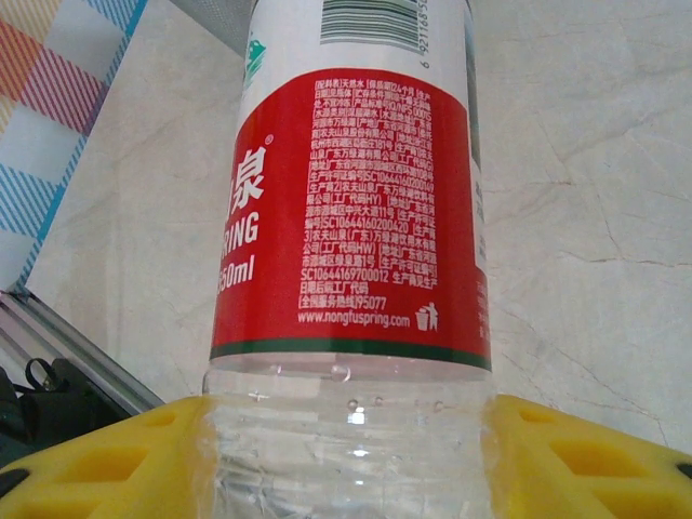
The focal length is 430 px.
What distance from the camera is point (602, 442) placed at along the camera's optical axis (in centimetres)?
6.9

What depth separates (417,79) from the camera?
0.082 meters

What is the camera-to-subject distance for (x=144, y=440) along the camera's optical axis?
0.235ft

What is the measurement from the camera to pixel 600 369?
23.8 cm

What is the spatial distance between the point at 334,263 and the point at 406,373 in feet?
0.070

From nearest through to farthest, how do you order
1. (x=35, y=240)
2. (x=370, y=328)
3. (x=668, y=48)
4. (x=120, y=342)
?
(x=370, y=328)
(x=668, y=48)
(x=120, y=342)
(x=35, y=240)

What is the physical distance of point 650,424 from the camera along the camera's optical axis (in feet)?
0.726

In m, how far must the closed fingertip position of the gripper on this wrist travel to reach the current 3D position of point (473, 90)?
0.080

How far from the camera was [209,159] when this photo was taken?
1.501 feet

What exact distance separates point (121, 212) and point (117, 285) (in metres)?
0.095

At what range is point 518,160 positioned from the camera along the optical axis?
0.290 metres

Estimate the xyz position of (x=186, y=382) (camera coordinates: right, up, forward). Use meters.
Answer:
(-0.144, -0.113, 0.395)

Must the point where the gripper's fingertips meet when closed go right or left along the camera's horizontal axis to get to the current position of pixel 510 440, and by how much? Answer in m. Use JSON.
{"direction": "right", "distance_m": 0.029}

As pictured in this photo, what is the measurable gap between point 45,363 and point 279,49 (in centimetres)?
54.5

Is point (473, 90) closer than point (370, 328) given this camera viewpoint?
No

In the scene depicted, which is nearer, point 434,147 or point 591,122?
point 434,147

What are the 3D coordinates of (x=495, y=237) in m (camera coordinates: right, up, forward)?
(0.104, 0.016, 0.285)

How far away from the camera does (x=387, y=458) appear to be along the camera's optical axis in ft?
0.227

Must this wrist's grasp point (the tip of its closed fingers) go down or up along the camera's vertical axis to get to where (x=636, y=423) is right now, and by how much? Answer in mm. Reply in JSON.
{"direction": "down", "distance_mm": 51}

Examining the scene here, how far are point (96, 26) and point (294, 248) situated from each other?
2.464ft

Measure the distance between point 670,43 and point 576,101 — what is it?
58mm

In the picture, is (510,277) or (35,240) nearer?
(510,277)

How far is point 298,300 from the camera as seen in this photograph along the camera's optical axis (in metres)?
0.068

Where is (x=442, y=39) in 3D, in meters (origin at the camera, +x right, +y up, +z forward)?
(0.022, 0.047, 0.089)

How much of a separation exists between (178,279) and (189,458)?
0.385 meters

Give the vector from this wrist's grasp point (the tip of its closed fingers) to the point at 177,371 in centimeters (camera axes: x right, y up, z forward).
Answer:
(-15.7, -7.0, 31.1)

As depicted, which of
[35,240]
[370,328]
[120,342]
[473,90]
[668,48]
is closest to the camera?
[370,328]
